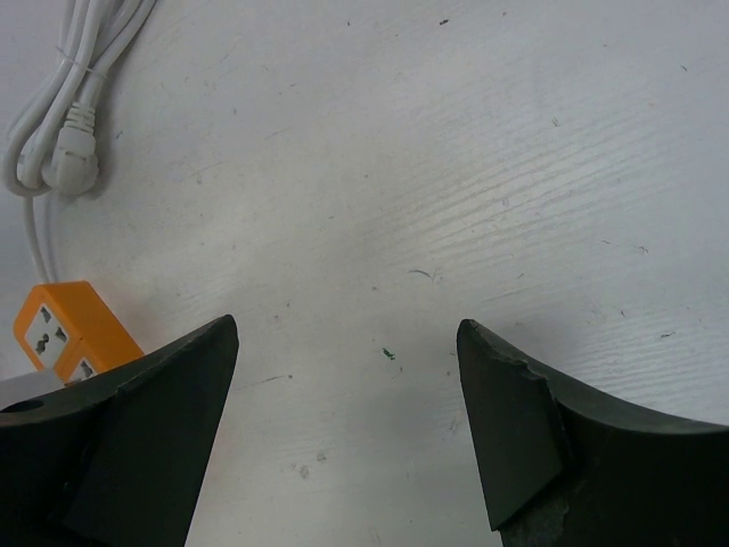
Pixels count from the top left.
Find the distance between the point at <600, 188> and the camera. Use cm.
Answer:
Close to 19.2 centimeters.
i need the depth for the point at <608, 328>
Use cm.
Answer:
About 19.3 centimeters from the camera.
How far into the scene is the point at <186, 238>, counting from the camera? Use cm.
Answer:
Close to 28.0 centimeters.
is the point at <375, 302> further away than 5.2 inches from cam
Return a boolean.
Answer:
True
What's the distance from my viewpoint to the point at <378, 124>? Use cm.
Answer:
About 22.9 centimeters from the camera.
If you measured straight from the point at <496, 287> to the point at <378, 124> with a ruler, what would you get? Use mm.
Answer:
Somewhere around 101 millimeters.
